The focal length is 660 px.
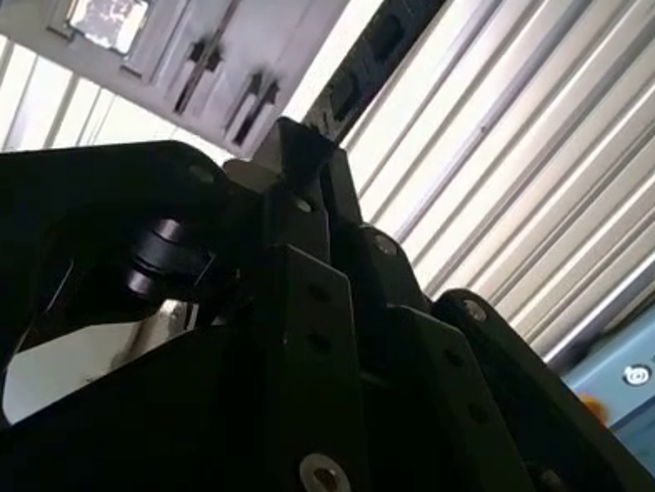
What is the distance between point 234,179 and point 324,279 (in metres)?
0.036

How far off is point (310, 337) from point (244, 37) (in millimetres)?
281

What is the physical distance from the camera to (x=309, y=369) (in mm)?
78

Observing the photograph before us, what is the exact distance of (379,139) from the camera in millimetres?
378

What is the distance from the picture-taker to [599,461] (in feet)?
0.312

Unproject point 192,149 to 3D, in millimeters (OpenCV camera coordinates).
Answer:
(-24, -17, 114)

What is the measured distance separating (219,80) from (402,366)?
0.281 meters

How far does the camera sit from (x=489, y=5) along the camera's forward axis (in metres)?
0.336

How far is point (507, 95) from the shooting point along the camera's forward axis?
363 mm

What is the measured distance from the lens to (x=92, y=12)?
12.47 inches

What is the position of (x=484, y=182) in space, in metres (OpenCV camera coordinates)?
(0.092, -0.038, 0.394)

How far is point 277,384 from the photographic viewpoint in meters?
0.073

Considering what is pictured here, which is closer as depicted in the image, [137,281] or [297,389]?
[297,389]

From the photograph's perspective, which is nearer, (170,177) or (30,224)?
(30,224)

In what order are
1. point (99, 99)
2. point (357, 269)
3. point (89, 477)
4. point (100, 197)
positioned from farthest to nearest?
point (99, 99)
point (357, 269)
point (100, 197)
point (89, 477)

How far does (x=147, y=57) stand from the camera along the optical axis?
0.333m

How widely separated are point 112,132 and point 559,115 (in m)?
0.254

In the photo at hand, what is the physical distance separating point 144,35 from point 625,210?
0.971 ft

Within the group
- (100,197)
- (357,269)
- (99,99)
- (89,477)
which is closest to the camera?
(89,477)

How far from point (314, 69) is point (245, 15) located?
0.046 metres

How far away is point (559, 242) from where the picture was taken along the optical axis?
1.370ft

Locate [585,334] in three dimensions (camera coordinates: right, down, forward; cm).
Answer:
(17.1, 5.8, 45.8)

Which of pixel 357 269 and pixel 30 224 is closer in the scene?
pixel 30 224
